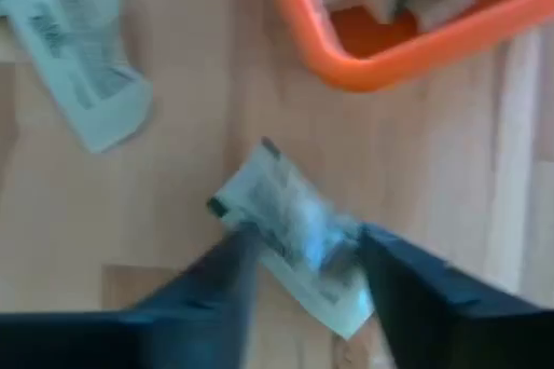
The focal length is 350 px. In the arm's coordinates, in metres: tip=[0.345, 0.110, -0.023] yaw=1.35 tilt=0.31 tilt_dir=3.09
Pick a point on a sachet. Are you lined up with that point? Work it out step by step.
Sachet: at (271, 213)
Where the gripper would land: (313, 236)
Error right in the picture ≈ -0.012 m
Error up in the picture ≈ 0.011 m
Picture right, in the arm's axes = (cos(yaw), sin(yaw)) = (cos(1.35), sin(1.35)) = (0.219, 0.976)
Picture up, in the arm's axes = (-sin(yaw), cos(yaw)) = (-0.976, 0.219)
Move = error right × picture right + error up × picture up = -0.012 × (0.219, 0.976) + 0.011 × (-0.976, 0.219) = (-0.013, -0.009) m
New position = tip + move = (0.345, 0.110) + (-0.013, -0.009) = (0.332, 0.101) m
Distance to move = √((-0.013)² + (-0.009)²) = 0.016 m
Lined up (within 0.02 m)? 0.016 < 0.02, so yes
